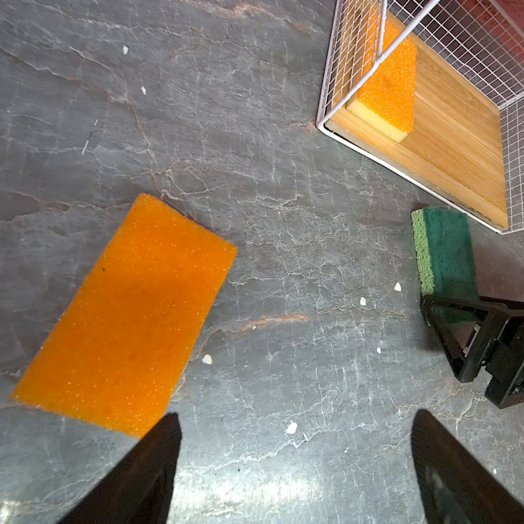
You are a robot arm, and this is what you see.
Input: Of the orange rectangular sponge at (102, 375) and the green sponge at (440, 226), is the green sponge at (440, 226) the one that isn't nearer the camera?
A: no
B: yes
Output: B
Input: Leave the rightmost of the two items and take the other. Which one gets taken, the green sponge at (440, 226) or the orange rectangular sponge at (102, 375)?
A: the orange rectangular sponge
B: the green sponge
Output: A
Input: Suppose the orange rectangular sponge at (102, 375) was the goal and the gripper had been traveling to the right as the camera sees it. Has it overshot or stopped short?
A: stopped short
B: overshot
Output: B
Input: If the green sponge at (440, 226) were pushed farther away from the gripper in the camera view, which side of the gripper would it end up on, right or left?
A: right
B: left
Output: A
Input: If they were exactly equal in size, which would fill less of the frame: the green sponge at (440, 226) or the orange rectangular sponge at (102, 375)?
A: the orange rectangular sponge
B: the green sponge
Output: B
